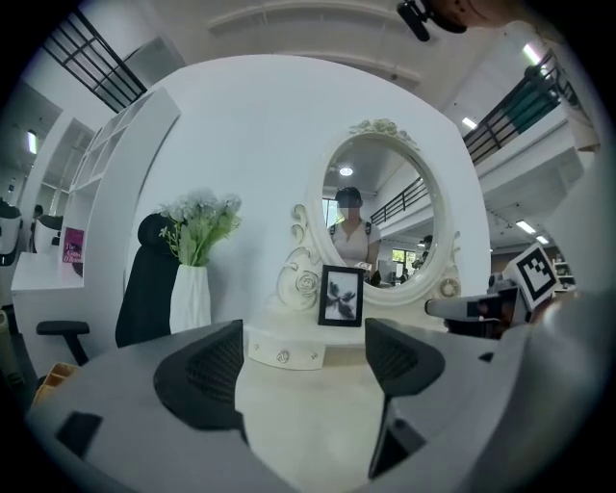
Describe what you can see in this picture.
Your gripper's dark jaws are open in front of a cream dressing table with an ornate oval mirror reflecting a person, a small black-framed picture, and a white vase of pale flowers beside a black chair.
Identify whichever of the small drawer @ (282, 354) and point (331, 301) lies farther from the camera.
Point (331, 301)
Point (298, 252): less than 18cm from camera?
No
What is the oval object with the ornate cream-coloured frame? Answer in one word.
Mirror
